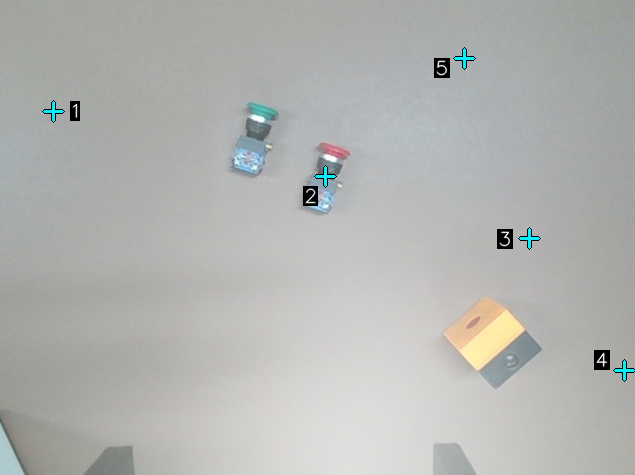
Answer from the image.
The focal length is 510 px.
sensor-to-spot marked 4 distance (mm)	651
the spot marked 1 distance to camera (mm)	615
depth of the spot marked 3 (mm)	633
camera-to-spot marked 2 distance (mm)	607
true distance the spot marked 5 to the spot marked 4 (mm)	450
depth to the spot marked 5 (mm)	612
